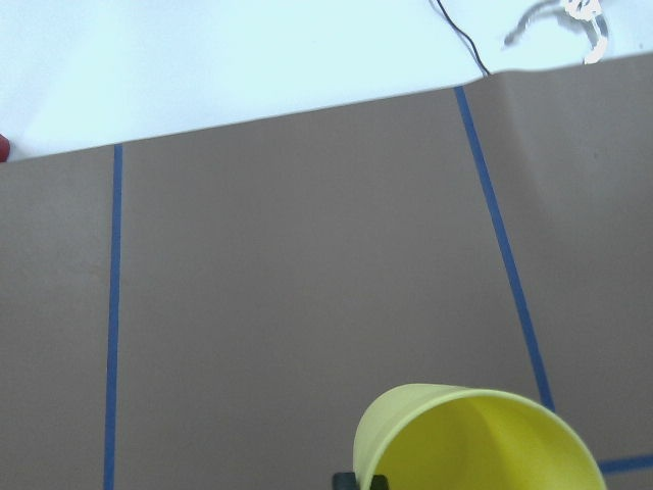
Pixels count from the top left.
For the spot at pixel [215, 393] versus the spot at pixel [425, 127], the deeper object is the spot at pixel [425, 127].
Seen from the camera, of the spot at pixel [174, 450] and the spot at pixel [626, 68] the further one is the spot at pixel [626, 68].
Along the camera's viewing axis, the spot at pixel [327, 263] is 0.484 metres out.
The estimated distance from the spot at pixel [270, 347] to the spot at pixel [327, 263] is 0.100 metres.
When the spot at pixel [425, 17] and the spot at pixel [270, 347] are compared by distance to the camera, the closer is the spot at pixel [270, 347].
